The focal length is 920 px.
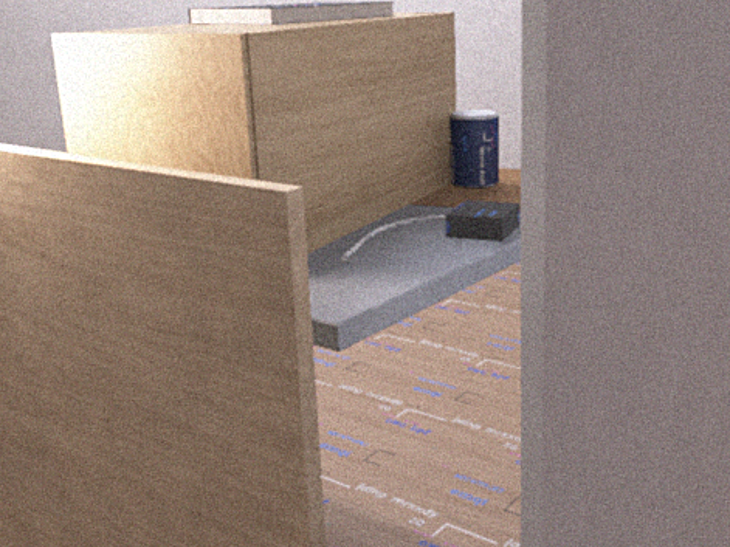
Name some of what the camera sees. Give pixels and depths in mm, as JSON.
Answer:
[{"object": "box", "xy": [482, 220], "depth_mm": 1090}, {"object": "book", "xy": [290, 13], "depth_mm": 1134}, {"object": "can", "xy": [475, 149], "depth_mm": 1337}]

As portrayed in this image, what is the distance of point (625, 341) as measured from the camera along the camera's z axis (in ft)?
2.72

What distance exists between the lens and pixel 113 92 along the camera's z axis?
1027 mm

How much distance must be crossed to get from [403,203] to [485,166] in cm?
15.8

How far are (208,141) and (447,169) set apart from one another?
1.641 ft

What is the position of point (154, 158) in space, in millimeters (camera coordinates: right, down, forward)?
(-233, -128, 1025)

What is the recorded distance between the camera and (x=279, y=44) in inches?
38.42

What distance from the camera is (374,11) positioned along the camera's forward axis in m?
1.24

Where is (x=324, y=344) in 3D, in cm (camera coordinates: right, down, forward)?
(-3.8, 6.7, 86.9)

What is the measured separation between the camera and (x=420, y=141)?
1.30m

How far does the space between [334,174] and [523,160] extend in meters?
0.46

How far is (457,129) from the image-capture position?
1.34 metres

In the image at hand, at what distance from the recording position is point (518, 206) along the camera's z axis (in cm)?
114.2

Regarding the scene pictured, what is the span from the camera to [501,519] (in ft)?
5.85

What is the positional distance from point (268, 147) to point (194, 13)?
330 millimetres
